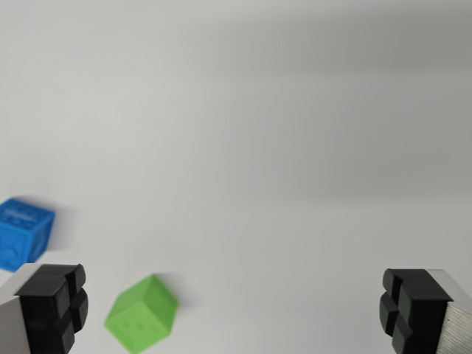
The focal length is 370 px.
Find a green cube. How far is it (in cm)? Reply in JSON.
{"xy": [142, 313], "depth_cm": 41.2}
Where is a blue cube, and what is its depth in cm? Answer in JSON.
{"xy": [23, 233], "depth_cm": 38.5}
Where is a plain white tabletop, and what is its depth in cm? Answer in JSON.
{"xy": [258, 147], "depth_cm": 40.9}
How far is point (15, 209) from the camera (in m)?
0.412
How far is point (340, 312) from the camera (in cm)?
47.3
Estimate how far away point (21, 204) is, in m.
0.423
